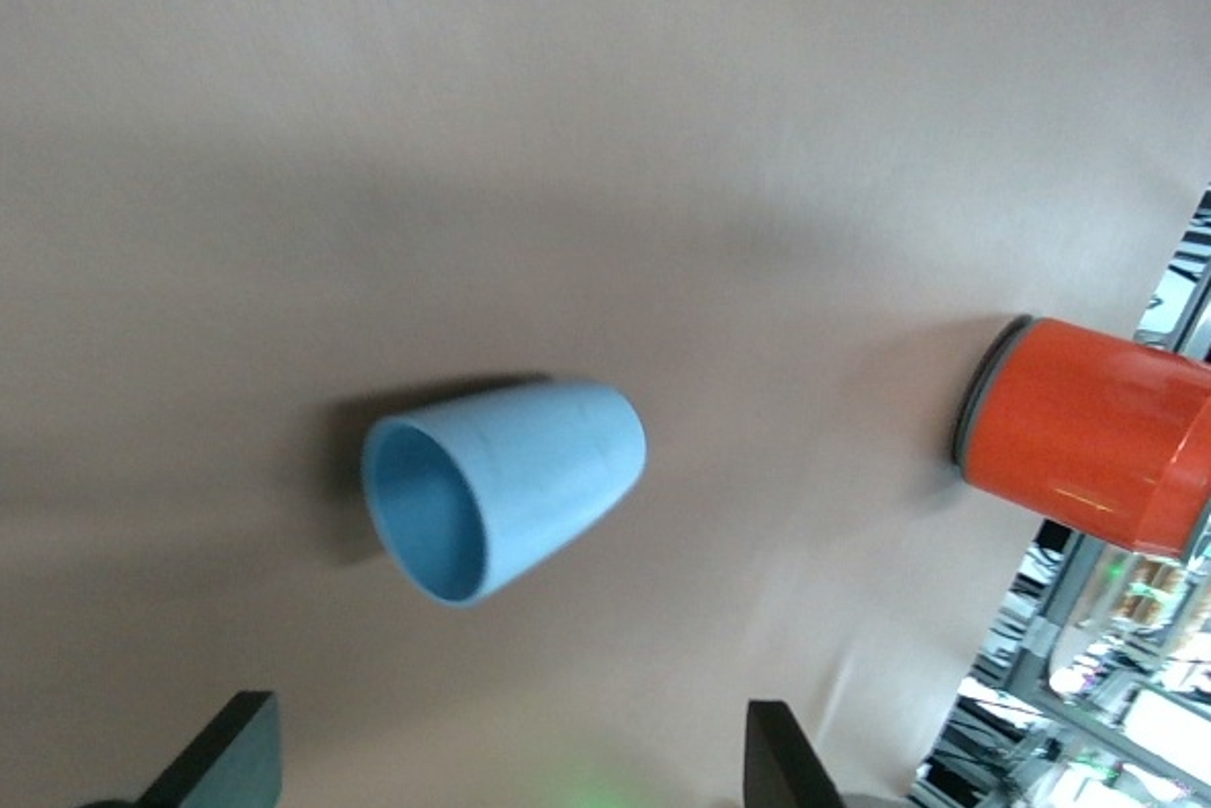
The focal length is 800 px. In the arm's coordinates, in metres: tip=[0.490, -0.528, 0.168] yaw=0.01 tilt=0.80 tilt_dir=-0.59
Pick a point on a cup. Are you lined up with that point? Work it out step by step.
Cup: at (502, 485)
Spot straight below the gripper: (228, 456)
Gap right in the picture ≈ 0.071 m
Gap up in the picture ≈ -0.013 m
Picture right, in the arm's axes = (cos(yaw), sin(yaw)) = (cos(0.01), sin(0.01)) = (1.000, 0.010)
Picture up, in the arm's axes = (-sin(yaw), cos(yaw)) = (-0.010, 1.000)
Move = gap right * picture right + gap up * picture up = 0.071 * (1.000, 0.010) + (-0.013) * (-0.010, 1.000) = (0.071, -0.012) m
New position = tip + move = (0.490, -0.528) + (0.071, -0.012) = (0.561, -0.540) m
Distance to move = sqrt(0.071^2 + (-0.012)^2) = 0.072 m
Lined up (within 0.02 m)? 0.072 >= 0.02, so no
